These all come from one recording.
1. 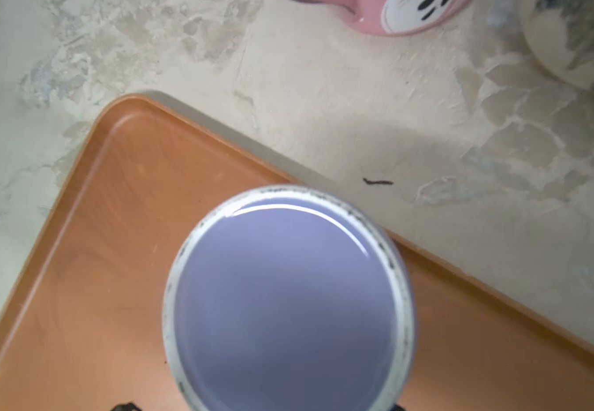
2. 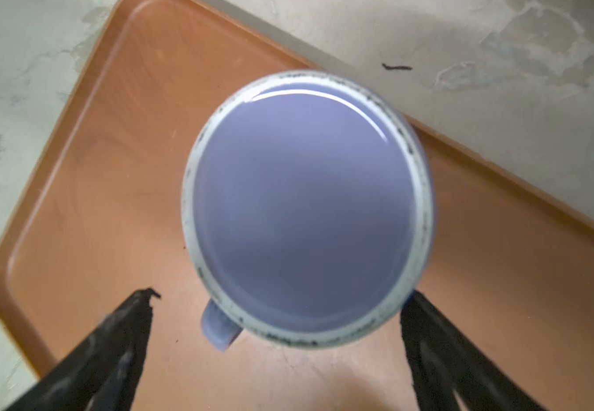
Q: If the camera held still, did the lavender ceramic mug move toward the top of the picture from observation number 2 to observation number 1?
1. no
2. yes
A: 1.
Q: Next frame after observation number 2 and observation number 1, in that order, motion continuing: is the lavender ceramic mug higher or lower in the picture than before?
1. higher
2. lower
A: 2.
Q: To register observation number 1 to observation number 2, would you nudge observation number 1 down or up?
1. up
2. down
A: 1.
